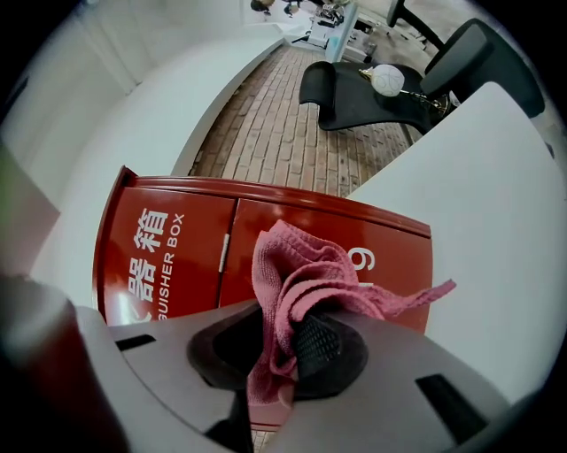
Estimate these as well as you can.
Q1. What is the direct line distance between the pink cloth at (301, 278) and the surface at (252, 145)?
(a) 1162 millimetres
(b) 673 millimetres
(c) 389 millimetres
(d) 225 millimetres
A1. b

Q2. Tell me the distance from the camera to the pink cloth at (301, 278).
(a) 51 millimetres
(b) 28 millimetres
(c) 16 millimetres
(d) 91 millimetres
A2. d

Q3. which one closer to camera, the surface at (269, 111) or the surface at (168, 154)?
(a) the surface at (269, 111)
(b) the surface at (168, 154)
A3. b

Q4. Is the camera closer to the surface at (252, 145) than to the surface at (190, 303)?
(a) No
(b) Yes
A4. a

